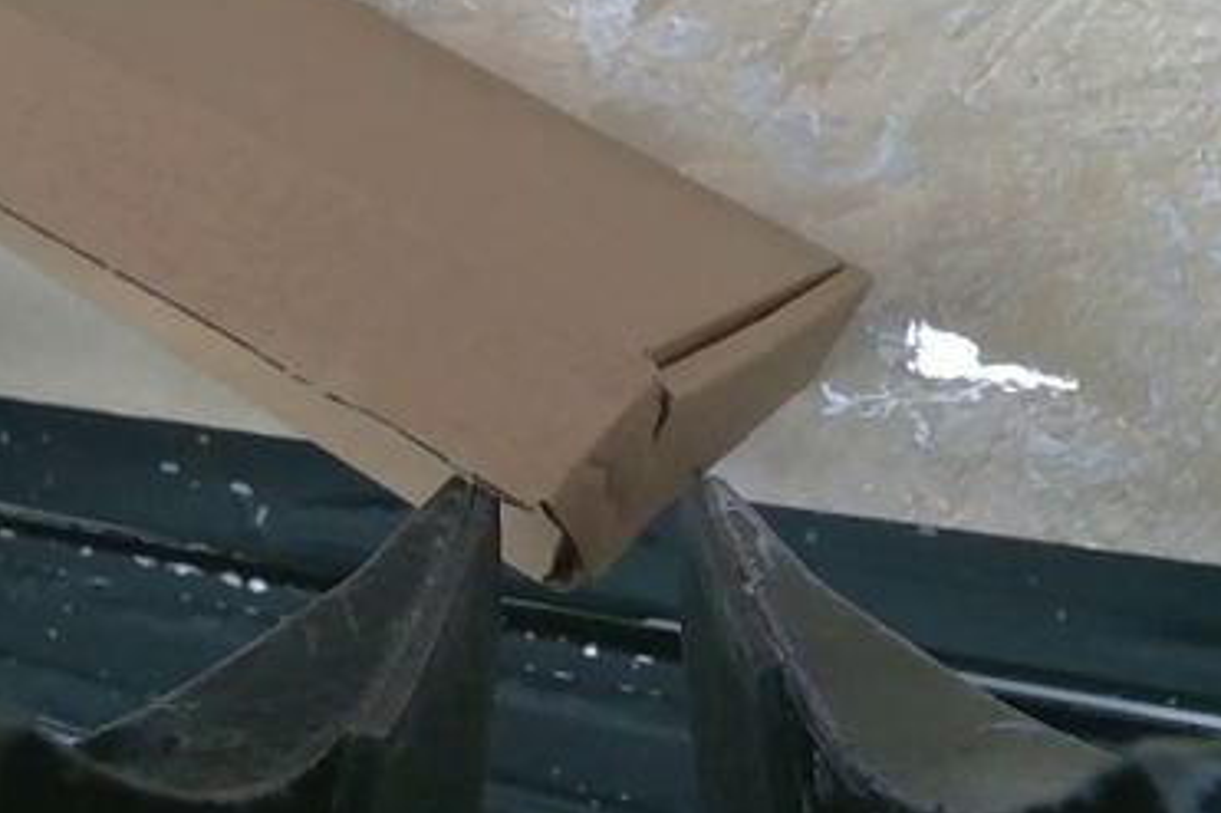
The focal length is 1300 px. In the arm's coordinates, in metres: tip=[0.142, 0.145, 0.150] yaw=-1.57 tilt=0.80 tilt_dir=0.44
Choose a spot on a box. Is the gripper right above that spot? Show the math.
Box: at (455, 284)
Going straight down, the gripper lands at: (603, 488)
Gap right in the picture: about -0.023 m
Gap up in the picture: about 0.022 m
Picture right, in the arm's axes = (cos(yaw), sin(yaw)) = (cos(-1.57), sin(-1.57)) = (0.001, -1.000)
Picture up, in the arm's axes = (-sin(yaw), cos(yaw)) = (1.000, 0.001)
Move = gap right * picture right + gap up * picture up = -0.023 * (0.001, -1.000) + 0.022 * (1.000, 0.001) = (0.022, 0.023) m
New position = tip + move = (0.142, 0.145) + (0.022, 0.023) = (0.164, 0.168) m
Distance to move = sqrt(0.022^2 + 0.023^2) = 0.032 m
Lined up (within 0.02 m)? 0.032 >= 0.02, so no
